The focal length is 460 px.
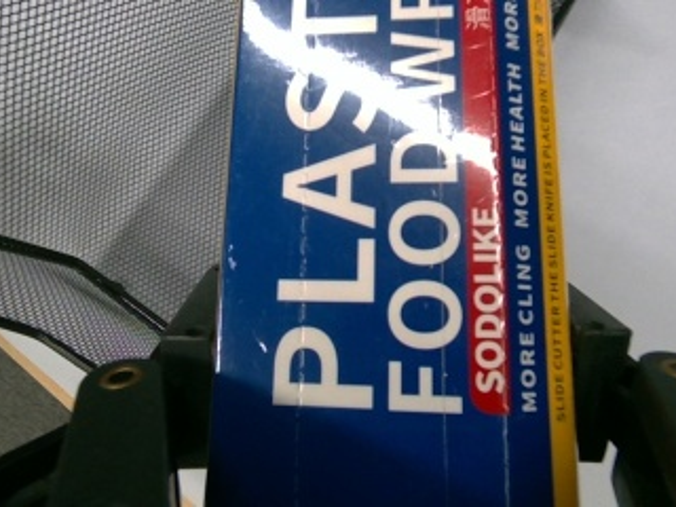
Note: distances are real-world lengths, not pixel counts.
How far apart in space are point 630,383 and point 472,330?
1.12 inches

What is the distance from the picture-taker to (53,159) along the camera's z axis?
299 millimetres

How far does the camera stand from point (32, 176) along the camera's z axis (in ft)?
0.98

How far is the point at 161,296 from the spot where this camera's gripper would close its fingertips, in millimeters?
189

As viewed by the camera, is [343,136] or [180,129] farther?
[180,129]

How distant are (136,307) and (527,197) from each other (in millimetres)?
242

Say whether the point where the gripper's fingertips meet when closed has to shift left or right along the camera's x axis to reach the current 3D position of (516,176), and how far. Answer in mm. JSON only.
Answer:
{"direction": "right", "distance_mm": 20}

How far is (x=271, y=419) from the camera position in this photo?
0.07m

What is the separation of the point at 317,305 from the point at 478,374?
0.03m

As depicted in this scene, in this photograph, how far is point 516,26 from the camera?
7.8cm

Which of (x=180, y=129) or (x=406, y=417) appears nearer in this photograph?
(x=406, y=417)

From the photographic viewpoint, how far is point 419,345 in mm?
69

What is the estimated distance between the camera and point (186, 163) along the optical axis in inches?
11.08

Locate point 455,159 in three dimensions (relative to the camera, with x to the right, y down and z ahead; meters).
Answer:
(0.019, -0.015, 0.074)

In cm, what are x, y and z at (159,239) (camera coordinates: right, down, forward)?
(-10.7, -0.8, 27.3)

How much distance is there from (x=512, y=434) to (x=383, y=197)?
0.132 feet

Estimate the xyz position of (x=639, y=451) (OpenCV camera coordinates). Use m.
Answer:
(0.044, 0.029, 0.066)

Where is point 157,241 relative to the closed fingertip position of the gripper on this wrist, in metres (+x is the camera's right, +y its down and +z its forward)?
(-0.116, -0.013, 0.160)

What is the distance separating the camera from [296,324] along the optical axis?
0.236 ft

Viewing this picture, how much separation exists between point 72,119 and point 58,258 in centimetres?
10.6

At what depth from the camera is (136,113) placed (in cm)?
29.7

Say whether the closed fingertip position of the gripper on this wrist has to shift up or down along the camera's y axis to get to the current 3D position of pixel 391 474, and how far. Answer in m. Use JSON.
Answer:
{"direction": "down", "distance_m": 0.025}

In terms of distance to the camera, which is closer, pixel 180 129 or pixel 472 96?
pixel 472 96

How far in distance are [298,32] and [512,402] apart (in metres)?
0.07

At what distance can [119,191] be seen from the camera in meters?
0.29
